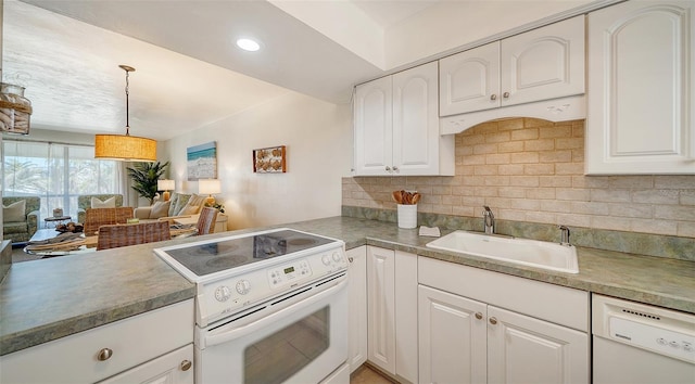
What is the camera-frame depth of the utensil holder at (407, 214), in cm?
192.2
